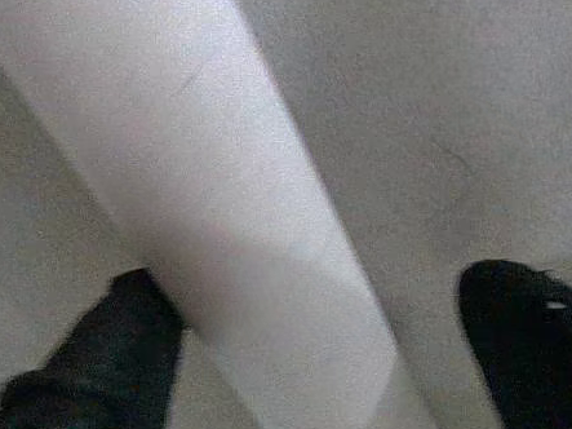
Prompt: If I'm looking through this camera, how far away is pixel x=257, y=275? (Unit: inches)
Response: Its depth is about 3.1in.

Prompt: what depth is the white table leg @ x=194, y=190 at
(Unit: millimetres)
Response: Maybe 73mm.

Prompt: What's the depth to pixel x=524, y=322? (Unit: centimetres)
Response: Close to 7.6cm.

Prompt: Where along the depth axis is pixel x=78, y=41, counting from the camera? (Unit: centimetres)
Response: It's 6.6cm away.

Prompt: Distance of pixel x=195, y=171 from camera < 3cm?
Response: No.

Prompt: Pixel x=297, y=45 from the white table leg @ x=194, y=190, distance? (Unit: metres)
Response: Just about 0.035m.

